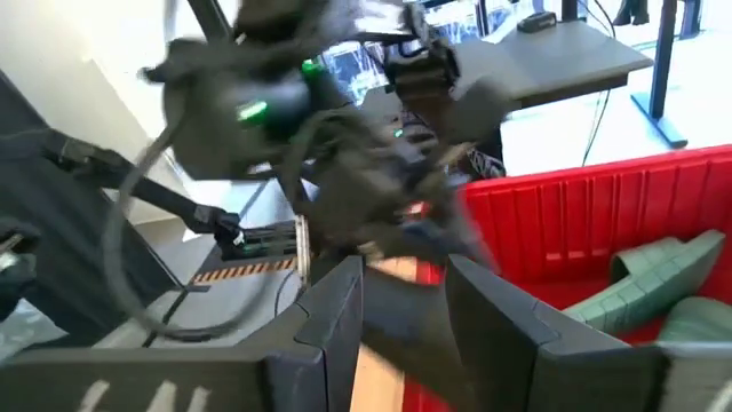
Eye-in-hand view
[request] Point x=692, y=121 is how far from point x=351, y=353, in metres? Tell me briefly.
[reply] About 2.88 m.
[request] How far away from the viewer does point x=8, y=40 sit, in metres? Tell me briefly.
[reply] It's roughly 2.22 m from the lens.
[request] Determine the distance from point x=38, y=313 to point x=50, y=23. Report lengths in metres. Tell me briefly.
[reply] Roughly 1.65 m.
[request] How long would a straight line from point x=86, y=333 to point x=8, y=40 be, in metres? Tell me briefly.
[reply] Roughly 1.82 m.
[request] Depth to point x=351, y=353, please. Report lengths in metres. Tell me briefly.
[reply] Its depth is about 0.08 m.
